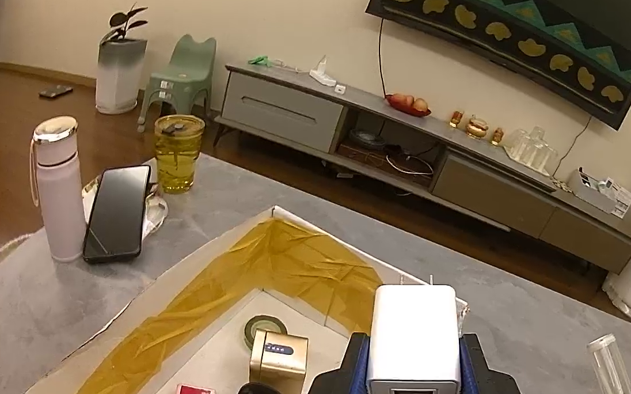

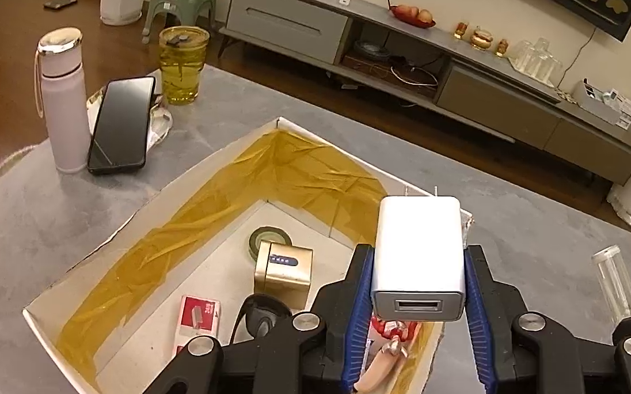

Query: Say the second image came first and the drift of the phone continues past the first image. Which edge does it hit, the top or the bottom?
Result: the bottom
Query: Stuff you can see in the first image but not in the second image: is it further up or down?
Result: up
